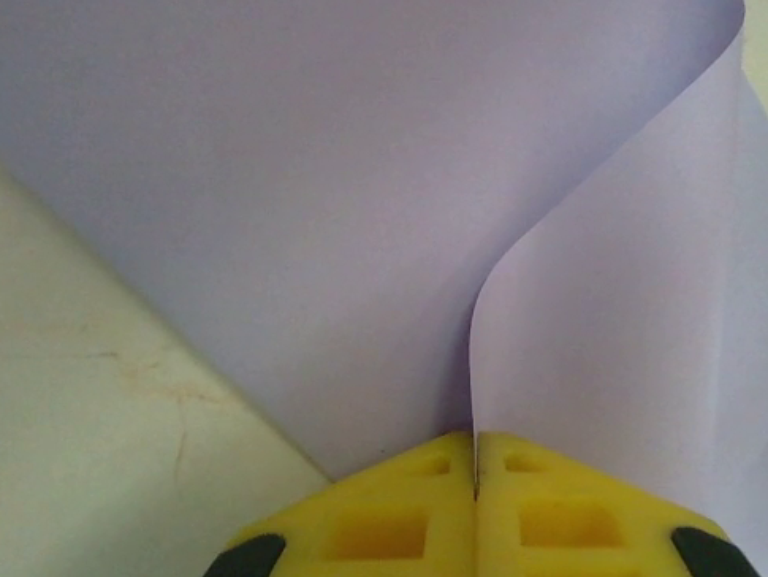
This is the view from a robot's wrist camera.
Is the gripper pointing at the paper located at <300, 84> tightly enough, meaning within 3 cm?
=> No.
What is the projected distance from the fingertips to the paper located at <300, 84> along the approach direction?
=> 1.4 cm.
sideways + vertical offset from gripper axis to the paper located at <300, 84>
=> 2.4 cm left and 5.4 cm up.
